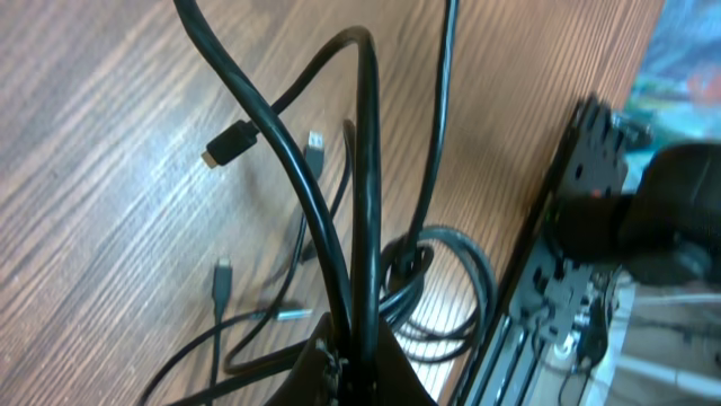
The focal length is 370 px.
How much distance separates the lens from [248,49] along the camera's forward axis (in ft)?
0.946

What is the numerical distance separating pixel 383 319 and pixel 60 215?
256 millimetres

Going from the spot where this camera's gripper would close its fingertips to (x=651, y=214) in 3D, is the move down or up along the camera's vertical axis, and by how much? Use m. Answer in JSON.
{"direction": "up", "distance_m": 0.027}

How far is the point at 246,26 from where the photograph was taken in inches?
11.39

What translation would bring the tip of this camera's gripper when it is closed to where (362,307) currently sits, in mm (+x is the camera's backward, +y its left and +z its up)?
(13, -1, 11)

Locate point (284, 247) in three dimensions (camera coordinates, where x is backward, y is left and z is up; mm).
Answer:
(-282, 59, -34)

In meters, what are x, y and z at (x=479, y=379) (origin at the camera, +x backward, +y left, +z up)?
(-0.308, -0.099, -0.149)

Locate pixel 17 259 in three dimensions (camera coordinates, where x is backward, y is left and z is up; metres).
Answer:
(-0.230, 0.218, -0.036)

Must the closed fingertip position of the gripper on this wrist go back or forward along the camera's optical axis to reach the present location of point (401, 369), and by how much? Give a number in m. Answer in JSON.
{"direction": "back", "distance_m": 0.030}

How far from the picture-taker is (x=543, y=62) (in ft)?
1.248

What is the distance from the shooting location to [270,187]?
0.283 meters

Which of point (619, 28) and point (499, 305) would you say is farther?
point (619, 28)

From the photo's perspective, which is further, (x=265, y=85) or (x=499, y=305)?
(x=499, y=305)

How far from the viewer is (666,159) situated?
0.769 ft

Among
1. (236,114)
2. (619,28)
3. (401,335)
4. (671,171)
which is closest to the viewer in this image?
(671,171)

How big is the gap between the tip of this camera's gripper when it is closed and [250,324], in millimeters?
199

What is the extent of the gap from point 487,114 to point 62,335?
376mm

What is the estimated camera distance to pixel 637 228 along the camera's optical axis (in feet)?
0.761

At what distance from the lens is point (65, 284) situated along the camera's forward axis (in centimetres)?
23.6

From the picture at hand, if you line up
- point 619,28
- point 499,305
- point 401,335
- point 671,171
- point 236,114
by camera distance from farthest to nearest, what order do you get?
point 619,28
point 499,305
point 401,335
point 236,114
point 671,171

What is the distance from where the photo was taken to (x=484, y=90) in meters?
0.354

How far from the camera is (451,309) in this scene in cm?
32.0

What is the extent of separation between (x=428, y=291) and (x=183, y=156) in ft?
0.732

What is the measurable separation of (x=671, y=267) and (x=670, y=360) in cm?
135.7

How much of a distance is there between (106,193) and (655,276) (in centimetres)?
36.8

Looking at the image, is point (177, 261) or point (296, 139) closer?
point (177, 261)

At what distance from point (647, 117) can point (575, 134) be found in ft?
2.168
